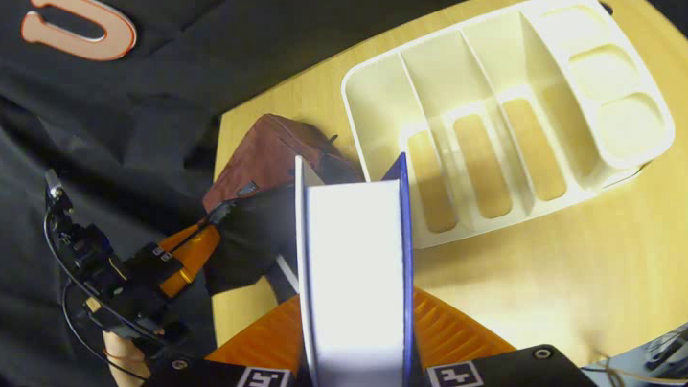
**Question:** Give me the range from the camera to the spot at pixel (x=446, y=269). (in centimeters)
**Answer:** Approximately 41.9 cm.

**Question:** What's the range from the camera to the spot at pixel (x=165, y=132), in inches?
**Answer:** Somewhere near 31.6 in.

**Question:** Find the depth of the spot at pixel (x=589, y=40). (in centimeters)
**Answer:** The camera is 21.9 cm from the spot at pixel (x=589, y=40).

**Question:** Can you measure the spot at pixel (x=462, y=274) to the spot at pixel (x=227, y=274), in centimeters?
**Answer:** They're about 33.5 cm apart.

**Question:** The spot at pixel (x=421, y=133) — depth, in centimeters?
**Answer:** Looks like 48.4 cm.

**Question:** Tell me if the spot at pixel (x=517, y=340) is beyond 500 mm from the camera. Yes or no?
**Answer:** No

